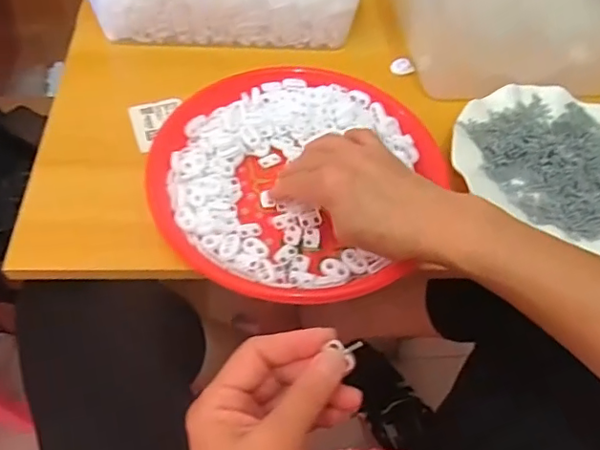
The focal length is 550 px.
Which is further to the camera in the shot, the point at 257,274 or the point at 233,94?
the point at 233,94

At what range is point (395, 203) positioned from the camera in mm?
353

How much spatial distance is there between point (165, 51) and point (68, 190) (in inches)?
7.52

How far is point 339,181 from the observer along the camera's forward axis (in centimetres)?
36.8

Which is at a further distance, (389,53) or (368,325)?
(368,325)

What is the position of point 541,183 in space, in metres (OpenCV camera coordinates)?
(0.207, -0.035, 0.470)

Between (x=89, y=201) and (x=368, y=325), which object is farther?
(x=368, y=325)

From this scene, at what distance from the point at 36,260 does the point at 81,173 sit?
0.093m

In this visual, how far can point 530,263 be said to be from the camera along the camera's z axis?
1.051 feet

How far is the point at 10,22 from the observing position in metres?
1.008

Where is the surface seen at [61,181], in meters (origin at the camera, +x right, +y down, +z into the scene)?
(-0.202, -0.037, 0.461)

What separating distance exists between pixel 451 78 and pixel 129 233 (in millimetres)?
330

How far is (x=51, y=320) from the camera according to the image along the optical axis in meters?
0.434

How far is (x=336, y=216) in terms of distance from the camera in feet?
1.217

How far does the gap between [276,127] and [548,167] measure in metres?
0.239

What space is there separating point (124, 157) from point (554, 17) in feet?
1.444

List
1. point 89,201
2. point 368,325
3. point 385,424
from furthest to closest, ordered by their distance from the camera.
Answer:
point 385,424 → point 368,325 → point 89,201

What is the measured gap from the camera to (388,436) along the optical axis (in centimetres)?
80.9

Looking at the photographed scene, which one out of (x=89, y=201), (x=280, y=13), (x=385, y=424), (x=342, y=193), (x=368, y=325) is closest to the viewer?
(x=342, y=193)

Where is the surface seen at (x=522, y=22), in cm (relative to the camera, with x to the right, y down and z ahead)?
(22.2, -20.2, 54.9)

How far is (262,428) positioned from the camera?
0.856 feet

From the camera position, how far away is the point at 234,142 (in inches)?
18.48

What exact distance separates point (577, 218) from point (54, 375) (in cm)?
43.9
